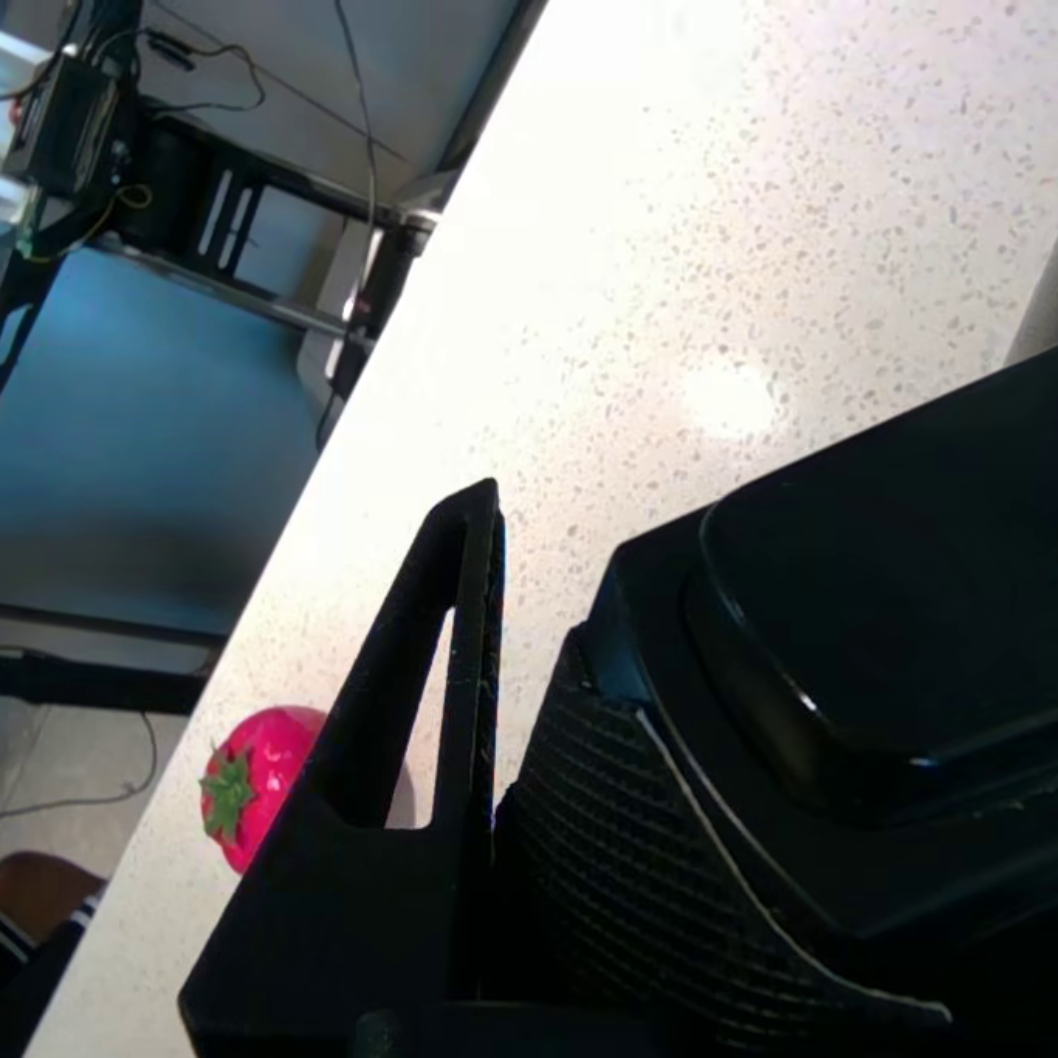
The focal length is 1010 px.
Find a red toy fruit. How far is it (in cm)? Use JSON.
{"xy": [264, 753], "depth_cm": 42.6}
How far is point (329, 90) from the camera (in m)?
1.554
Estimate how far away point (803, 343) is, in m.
0.371
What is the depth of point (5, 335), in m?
1.116
